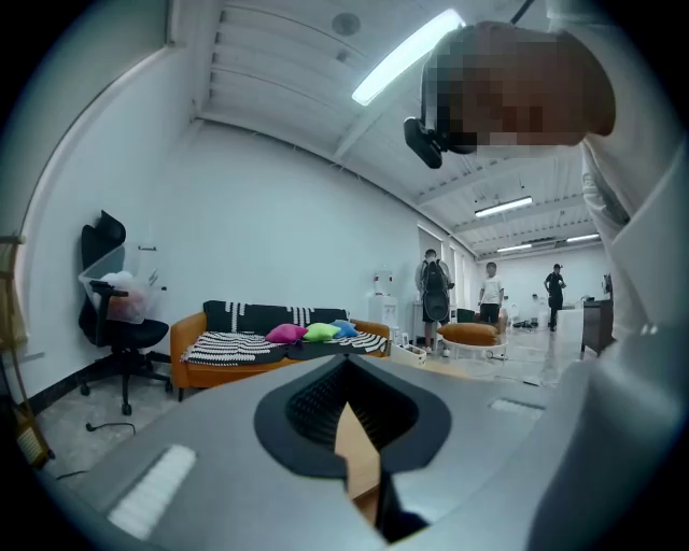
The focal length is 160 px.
Relative to the camera, the orange sofa at <269, 345> sits at a depth of one hundred seven centimetres.
The depth of the point at <315, 208> is one hundred ninety-six centimetres.
Measured from the camera, the point at <396, 147> is one hundred eighty-nine centimetres away.
The point at <459, 238> is more remote from the camera than the point at <335, 341> by two hundred eighty-three centimetres.
Between the point at <335, 217> and the point at <201, 352>, the one that comes first in depth is the point at <201, 352>.
